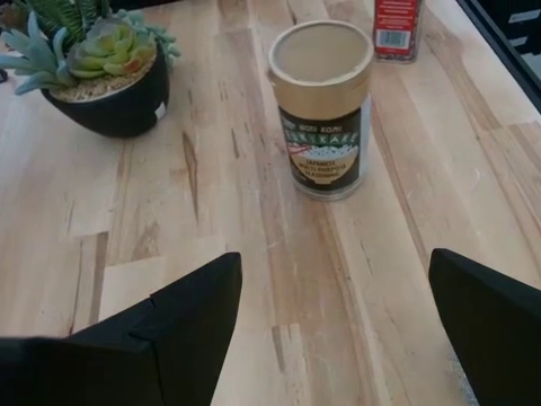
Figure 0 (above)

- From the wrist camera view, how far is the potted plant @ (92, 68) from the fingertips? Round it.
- That's about 27 cm.
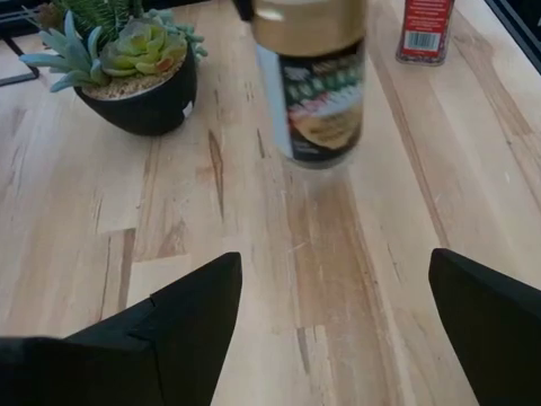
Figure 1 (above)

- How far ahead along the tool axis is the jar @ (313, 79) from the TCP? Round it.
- About 9 cm along the axis.
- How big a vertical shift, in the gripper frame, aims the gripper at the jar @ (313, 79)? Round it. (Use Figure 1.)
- I'd say 5 cm up.
